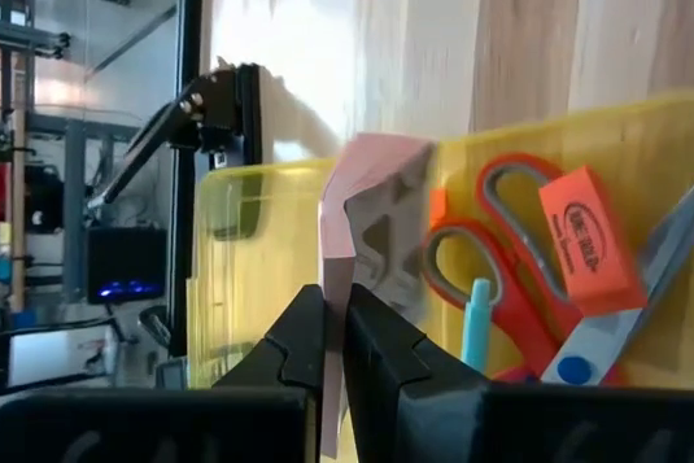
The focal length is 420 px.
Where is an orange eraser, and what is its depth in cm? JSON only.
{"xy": [603, 283], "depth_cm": 14.4}
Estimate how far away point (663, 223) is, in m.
0.144
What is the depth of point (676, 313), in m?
0.149
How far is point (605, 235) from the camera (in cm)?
14.4
